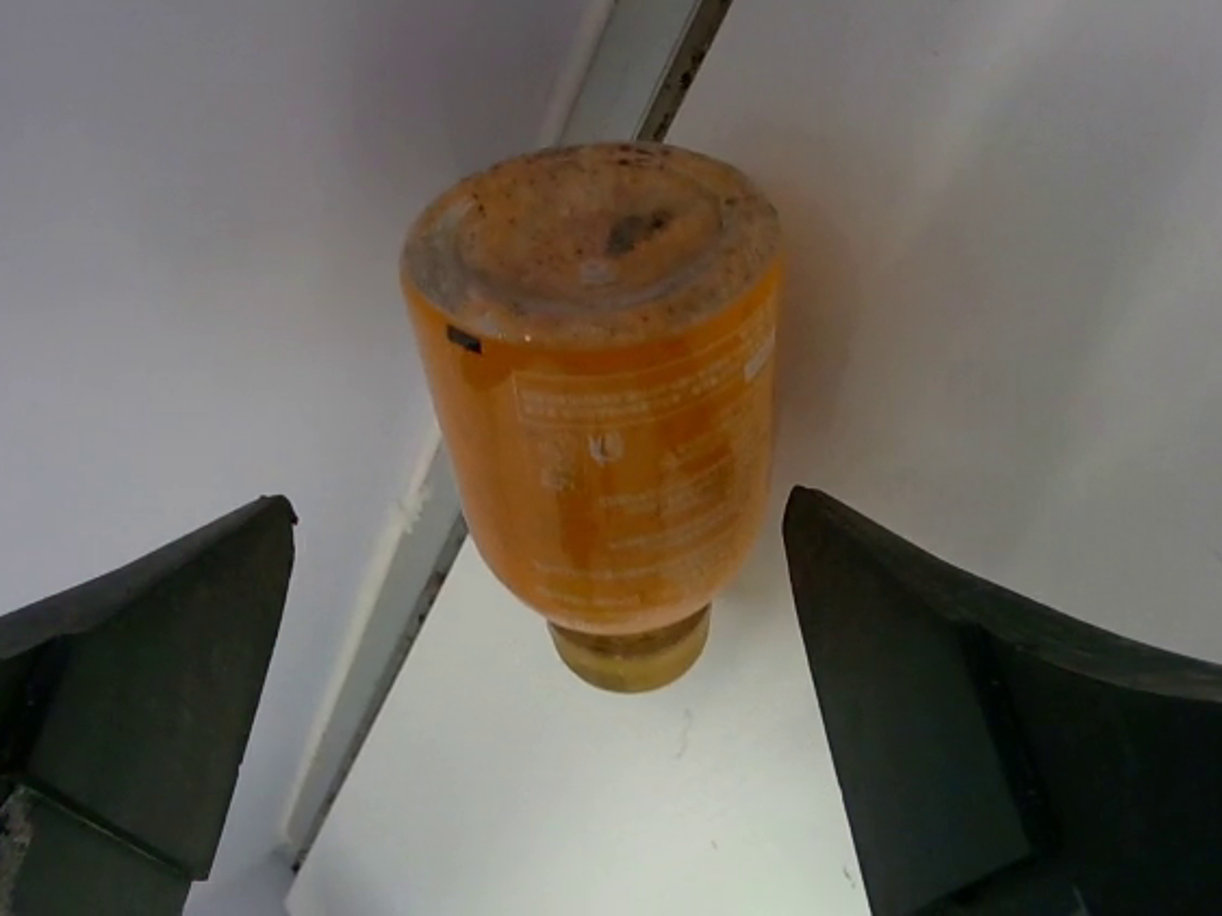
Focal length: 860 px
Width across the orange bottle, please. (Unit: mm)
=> Approx. 57 mm
